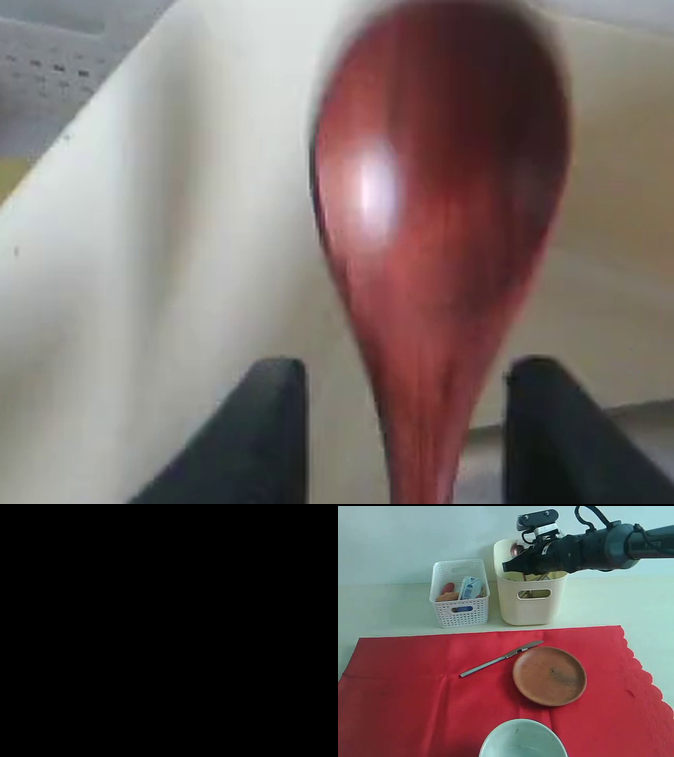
Q1. Looking at this photo, would you say point (336,18) is nearer to the camera than point (625,188)? Return a boolean.
A1. true

Q2. Please tell me the depth of point (65,467) as seen from the camera. No need to be exact.
A2. The camera is 18 cm from point (65,467).

Q3. Point (653,107) is less than 13 cm from camera, true? Return a boolean.
A3. false

Q4. Tell me the distance between the camera and point (302,229). No need to be exact.
A4. Somewhere near 27 cm.

Q5. Tell me if point (257,337) is nearer to the camera than 11 cm. Return a boolean.
A5. false

